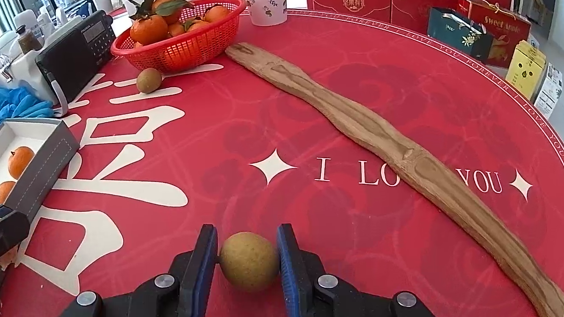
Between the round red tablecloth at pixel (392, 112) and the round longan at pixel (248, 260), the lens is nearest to the round longan.
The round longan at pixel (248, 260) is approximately 27 mm in width.
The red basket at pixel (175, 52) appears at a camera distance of 237 mm.
